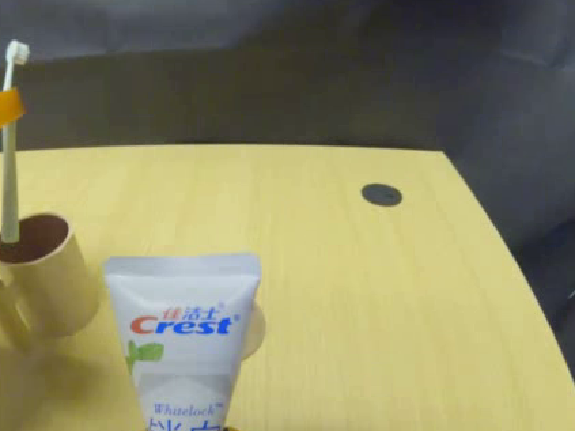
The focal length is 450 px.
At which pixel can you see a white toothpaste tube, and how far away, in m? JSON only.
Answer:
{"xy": [184, 343], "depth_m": 0.096}

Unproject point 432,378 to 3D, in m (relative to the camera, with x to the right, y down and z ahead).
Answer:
(0.124, 0.144, 0.320)

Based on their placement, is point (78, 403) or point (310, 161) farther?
point (310, 161)

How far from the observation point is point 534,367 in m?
0.327

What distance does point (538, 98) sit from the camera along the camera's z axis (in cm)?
57.1

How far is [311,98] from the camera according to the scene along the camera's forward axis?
619 millimetres

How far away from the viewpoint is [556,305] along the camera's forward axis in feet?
2.675

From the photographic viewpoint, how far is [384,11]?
0.529 metres

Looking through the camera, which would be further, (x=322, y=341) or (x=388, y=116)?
(x=388, y=116)

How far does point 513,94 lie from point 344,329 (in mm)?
484

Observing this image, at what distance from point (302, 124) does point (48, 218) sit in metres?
0.419

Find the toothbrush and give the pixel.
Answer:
(11, 152)

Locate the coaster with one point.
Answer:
[256, 329]

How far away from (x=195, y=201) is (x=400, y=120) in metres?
0.339

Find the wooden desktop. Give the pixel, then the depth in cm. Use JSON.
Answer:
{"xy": [415, 343], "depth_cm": 35.2}

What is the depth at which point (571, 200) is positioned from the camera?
0.660 metres

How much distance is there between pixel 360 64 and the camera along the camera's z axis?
58.3 centimetres

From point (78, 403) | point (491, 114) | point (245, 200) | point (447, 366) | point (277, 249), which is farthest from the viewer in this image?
point (491, 114)

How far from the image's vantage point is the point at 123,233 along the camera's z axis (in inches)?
17.96

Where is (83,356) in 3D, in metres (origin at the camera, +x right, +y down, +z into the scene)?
(-0.164, 0.132, 0.313)

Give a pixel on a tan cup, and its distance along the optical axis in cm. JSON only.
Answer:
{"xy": [41, 278], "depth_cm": 28.6}

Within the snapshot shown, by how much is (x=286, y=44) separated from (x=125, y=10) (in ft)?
0.768
